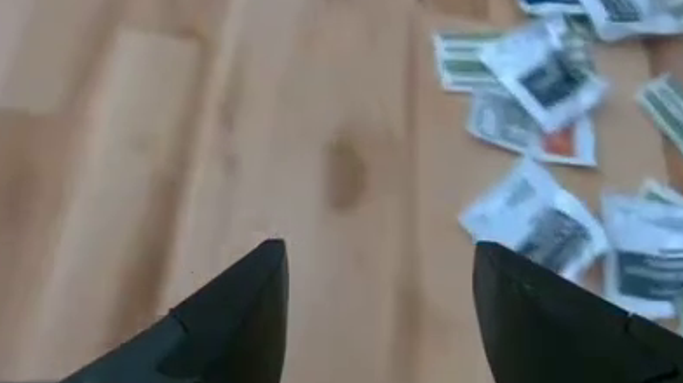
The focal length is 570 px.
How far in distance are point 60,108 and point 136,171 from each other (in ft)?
0.142

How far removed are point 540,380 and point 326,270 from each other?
148mm

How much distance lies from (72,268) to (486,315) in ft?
0.545

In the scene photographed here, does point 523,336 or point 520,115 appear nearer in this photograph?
point 523,336

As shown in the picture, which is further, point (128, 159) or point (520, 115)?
point (520, 115)

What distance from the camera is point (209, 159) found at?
0.766 feet

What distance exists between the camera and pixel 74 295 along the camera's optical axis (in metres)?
0.204

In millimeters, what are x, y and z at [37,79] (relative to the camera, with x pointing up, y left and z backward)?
(47, 128, -234)

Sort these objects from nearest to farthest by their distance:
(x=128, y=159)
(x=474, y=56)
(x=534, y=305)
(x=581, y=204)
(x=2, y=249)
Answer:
(x=534, y=305)
(x=2, y=249)
(x=128, y=159)
(x=581, y=204)
(x=474, y=56)

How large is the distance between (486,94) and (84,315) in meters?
0.197

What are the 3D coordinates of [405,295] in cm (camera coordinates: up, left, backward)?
(-4.1, -2.5, -22.5)

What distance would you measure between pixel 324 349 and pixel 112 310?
0.258 feet

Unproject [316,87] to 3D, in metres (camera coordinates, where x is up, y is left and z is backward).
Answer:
(0.047, 0.011, -0.256)

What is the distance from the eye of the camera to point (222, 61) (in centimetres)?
25.3

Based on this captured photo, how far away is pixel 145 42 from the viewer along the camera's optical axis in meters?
0.250

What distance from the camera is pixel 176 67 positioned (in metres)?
0.248

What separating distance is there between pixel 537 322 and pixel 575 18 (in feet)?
0.849

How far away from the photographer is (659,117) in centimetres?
28.1

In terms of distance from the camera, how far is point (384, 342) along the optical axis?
8.50 inches

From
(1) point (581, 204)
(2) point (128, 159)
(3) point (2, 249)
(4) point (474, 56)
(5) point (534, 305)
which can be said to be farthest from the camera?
(4) point (474, 56)

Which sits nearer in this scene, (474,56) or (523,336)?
(523,336)

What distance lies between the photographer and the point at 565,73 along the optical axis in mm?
275

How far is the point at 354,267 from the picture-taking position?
0.740 feet
